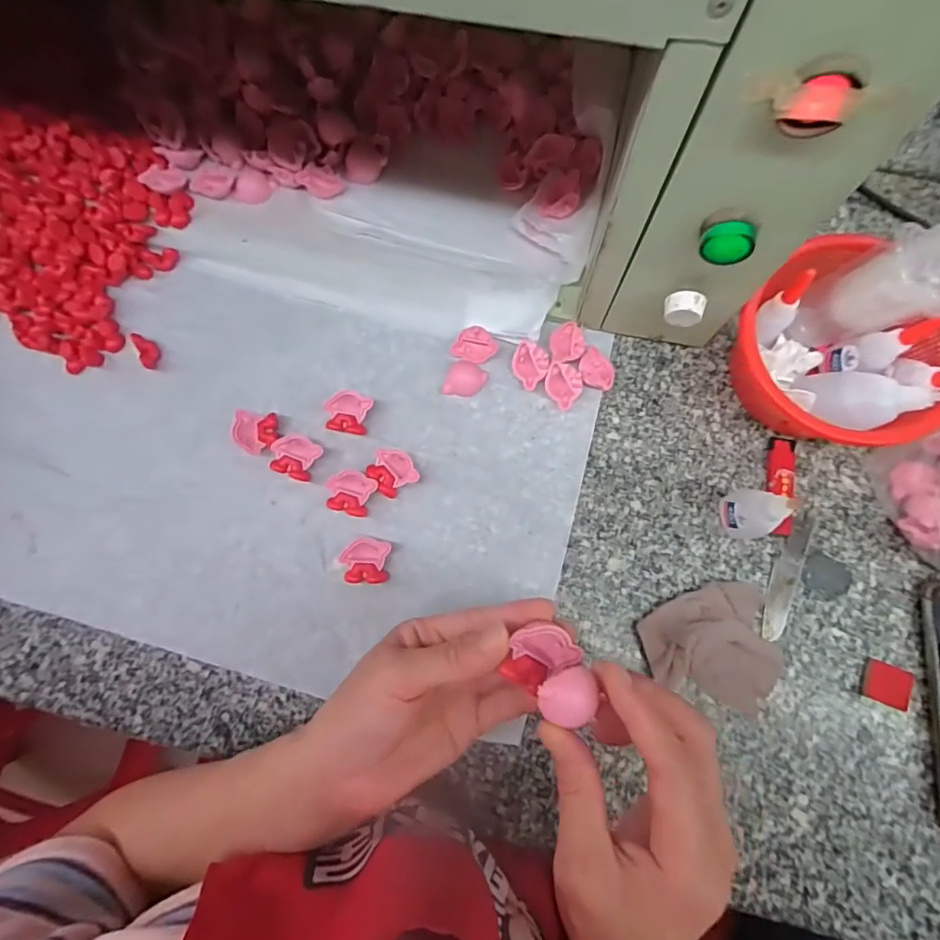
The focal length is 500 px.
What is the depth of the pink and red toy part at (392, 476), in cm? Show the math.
Edge pixels: (378, 451), (404, 486)
Physical span ≈ 3.4 cm
Apparent span = √((404 - 378)² + (486 - 451)²) = 44 px
Depth = focal length · physical span / apparent span = 500 · 3.4 / 44 = 38.6 cm
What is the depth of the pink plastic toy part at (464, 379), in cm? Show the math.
Edge pixels: (443, 380), (487, 380)
Physical span ≈ 3.5 cm
Apparent span = 487 - 443 = 44 px
Depth = focal length · physical span / apparent span = 500 · 3.5 / 44 = 39.8 cm
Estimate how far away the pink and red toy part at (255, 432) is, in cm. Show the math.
Edge pixels: (231, 434), (280, 434)
Physical span ≈ 3.9 cm
Apparent span = 280 - 231 = 49 px
Depth = focal length · physical span / apparent span = 500 · 3.9 / 49 = 39.8 cm
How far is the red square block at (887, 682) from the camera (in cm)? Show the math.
Edge pixels: (861, 675), (912, 694)
Physical span ≈ 3.8 cm
Apparent span = √((912 - 861)² + (694 - 675)²) = 54 px
Depth = focal length · physical span / apparent span = 500 · 3.8 / 54 = 35.2 cm
